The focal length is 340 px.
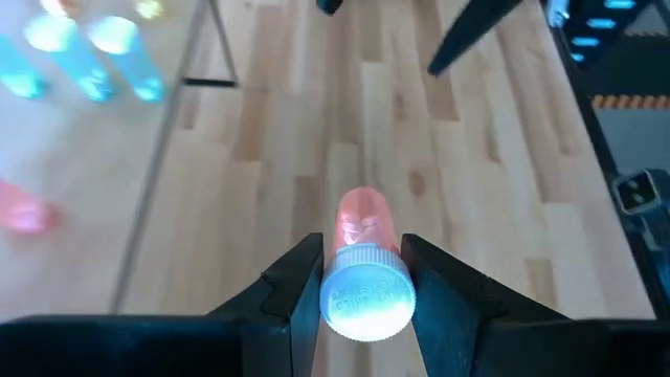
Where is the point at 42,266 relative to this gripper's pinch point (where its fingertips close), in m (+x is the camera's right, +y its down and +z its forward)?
(-0.202, 0.030, 0.109)

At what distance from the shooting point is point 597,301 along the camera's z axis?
372 mm

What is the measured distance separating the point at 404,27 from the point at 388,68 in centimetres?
9.3

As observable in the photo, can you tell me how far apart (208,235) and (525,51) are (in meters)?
0.54

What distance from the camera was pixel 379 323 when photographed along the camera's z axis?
87mm

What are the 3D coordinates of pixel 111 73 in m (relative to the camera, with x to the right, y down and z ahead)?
(-0.191, -0.100, 0.285)

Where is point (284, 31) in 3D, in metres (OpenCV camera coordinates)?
(-0.081, -0.244, 0.518)

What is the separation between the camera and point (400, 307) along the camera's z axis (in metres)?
0.09

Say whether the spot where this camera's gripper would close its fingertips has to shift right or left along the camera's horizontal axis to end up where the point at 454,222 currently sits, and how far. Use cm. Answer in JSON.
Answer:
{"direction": "right", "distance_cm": 13.0}

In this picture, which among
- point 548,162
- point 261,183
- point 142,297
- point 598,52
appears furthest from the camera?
point 598,52

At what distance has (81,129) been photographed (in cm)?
26.2

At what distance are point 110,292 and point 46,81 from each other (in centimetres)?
19.5

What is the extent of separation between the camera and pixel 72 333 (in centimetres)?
3.4

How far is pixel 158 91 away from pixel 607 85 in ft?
6.66

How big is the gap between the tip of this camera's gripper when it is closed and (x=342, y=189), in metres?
0.30

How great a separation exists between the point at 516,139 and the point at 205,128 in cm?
41.4

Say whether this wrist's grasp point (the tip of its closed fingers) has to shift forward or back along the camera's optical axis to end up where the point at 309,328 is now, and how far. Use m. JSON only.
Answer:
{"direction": "back", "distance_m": 0.033}

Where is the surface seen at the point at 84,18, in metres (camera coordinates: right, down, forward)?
(-0.232, -0.159, 0.308)

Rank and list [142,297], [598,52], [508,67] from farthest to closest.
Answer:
[598,52] > [508,67] > [142,297]

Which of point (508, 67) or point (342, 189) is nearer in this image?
point (342, 189)

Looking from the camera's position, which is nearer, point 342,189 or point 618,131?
point 342,189

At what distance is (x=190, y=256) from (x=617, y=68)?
2.15 m

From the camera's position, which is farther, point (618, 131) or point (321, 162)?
point (618, 131)

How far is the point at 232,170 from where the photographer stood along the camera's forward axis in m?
0.41

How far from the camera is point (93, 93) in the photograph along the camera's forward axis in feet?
0.88

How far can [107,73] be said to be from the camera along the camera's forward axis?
0.910 feet

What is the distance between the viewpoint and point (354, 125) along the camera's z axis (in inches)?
17.83
